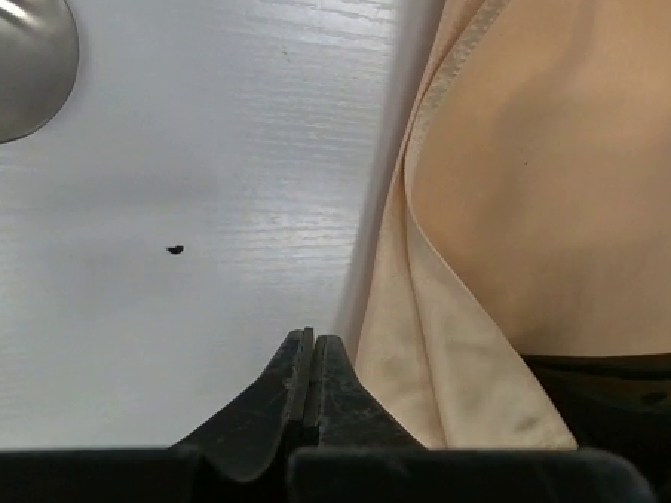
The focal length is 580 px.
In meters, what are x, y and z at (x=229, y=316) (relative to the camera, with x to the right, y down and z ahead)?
(-0.038, 0.024, 0.210)

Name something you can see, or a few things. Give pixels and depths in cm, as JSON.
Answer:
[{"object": "napkin", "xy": [601, 183], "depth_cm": 24.9}, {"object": "white table", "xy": [156, 212], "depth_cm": 18.7}]

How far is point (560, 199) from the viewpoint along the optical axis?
0.244 metres

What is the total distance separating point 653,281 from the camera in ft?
0.938

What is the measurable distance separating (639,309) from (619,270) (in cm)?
3.3

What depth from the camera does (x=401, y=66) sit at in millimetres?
199

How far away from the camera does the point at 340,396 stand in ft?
0.317

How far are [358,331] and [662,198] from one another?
15.6 centimetres

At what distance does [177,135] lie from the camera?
7.13 inches

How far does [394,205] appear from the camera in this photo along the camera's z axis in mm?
215

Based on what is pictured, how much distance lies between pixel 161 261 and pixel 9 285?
0.046m

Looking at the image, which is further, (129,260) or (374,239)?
(374,239)

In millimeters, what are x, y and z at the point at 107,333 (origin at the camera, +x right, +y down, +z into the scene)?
(-77, 28, 195)

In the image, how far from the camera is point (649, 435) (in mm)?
198

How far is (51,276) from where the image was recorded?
0.182 meters

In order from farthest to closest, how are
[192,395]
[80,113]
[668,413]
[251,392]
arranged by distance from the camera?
[192,395], [668,413], [80,113], [251,392]

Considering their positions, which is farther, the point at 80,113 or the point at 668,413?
the point at 668,413

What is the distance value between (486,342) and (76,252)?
0.478 feet
